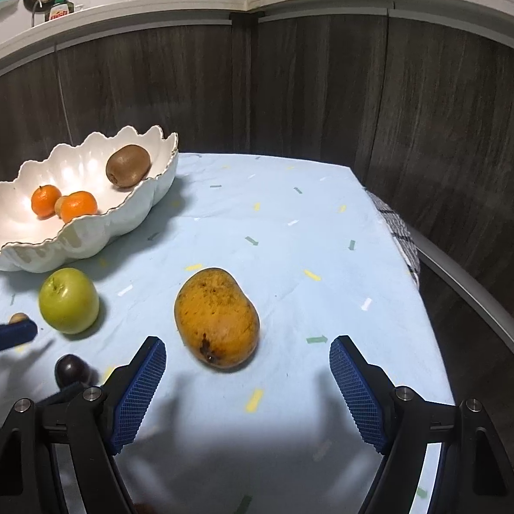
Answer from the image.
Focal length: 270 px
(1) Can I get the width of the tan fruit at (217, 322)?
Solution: around 1.8 inches
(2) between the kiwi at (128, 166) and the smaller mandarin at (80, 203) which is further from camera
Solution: the kiwi
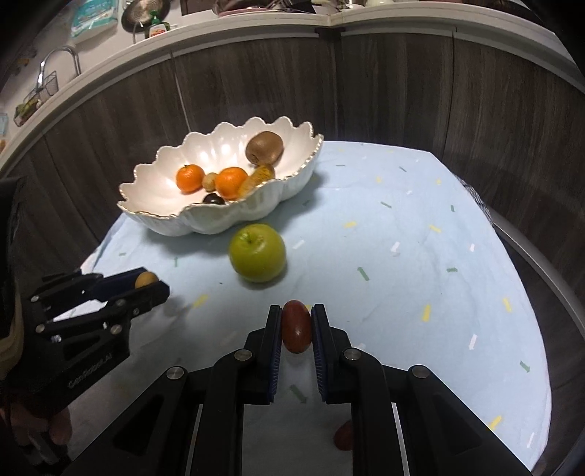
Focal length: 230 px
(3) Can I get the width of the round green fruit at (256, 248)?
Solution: around 1.8 inches
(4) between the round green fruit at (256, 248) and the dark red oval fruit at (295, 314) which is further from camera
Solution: the round green fruit
